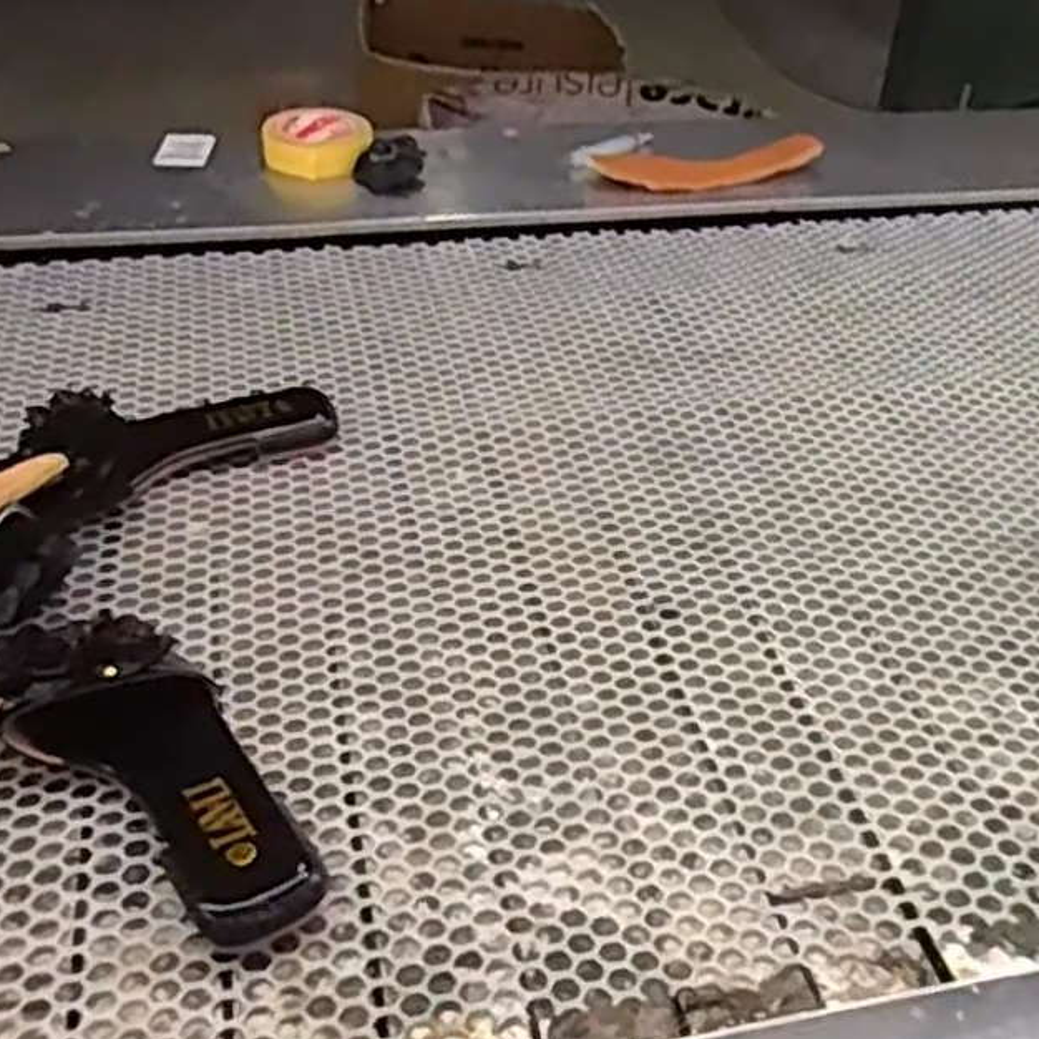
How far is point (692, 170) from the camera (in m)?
1.24
